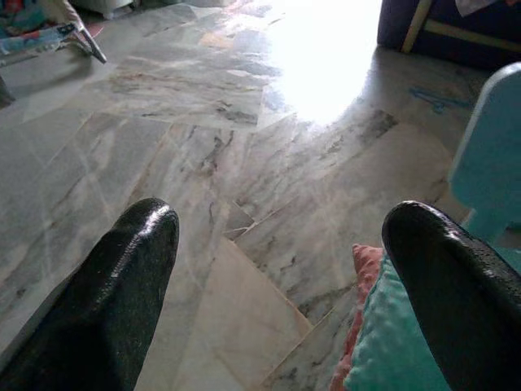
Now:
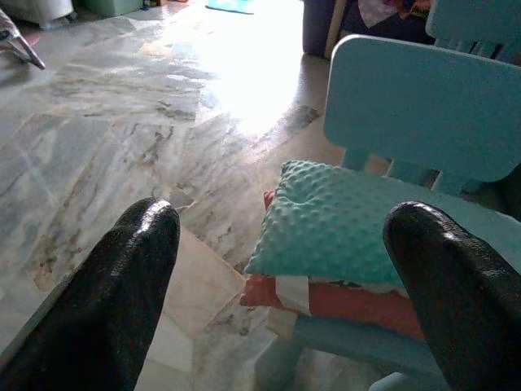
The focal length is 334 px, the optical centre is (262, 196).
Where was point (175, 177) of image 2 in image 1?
[234, 192]
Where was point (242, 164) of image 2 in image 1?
[308, 180]
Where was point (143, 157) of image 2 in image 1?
[201, 166]
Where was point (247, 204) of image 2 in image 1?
[313, 230]
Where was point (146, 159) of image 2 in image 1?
[205, 168]
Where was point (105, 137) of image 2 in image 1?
[162, 140]
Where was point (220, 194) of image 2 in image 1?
[283, 215]
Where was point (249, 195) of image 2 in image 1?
[316, 218]
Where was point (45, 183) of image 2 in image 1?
[102, 192]
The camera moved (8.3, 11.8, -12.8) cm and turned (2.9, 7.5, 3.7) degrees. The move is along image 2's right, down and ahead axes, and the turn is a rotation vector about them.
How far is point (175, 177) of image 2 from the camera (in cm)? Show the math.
Match in image 1: (234, 192)
Lens distortion: small
Corrected for the turn = (234, 192) rotated by (-2.9, -7.5, -3.7) degrees = (190, 212)
Parallax in y = 212 - 177 = 35 px
Pixels from centre = 212 - 196 = 16 px
Depth = (focal length * move down - pixels from centre * move ahead) / parallax = (334 * 11.8 - 16 * (-12.8)) / 35 = (3941.2 - (-204.8)) / 35 = 4146 / 35 = 118.5 cm
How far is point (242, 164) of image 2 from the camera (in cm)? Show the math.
Match in image 1: (308, 180)
Lens distortion: small
Corrected for the turn = (308, 180) rotated by (-2.9, -7.5, -3.7) degrees = (263, 195)
Parallax in y = 195 - 164 = 31 px
Pixels from centre = 195 - 196 = -1 px
Depth = (focal length * move down - pixels from centre * move ahead) / parallax = (334 * 11.8 - (-1) * (-12.8)) / 31 = (3941.2 - 12.8) / 31 = 3928.4 / 31 = 126.7 cm
